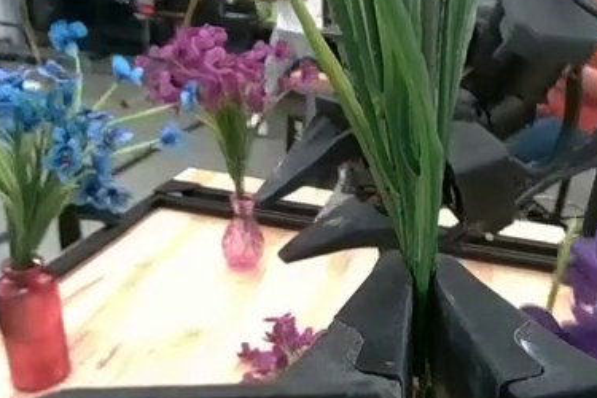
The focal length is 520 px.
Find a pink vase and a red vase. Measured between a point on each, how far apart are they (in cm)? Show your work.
Pink vase: pixel (244, 234), depth ≈ 72.5 cm
Red vase: pixel (24, 290), depth ≈ 46.9 cm
Offset across the image ≈ 14.3 cm
Depth offset = 72.5 − 46.9 = 25.6 cm
Total distance = √(offset across the image² + depth offset²) = √(14.3² + 25.6²) = 29.3 cm
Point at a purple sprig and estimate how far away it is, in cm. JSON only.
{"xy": [290, 339], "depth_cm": 55.2}
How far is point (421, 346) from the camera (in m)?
0.093
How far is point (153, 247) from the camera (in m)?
0.774
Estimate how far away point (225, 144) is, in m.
0.645
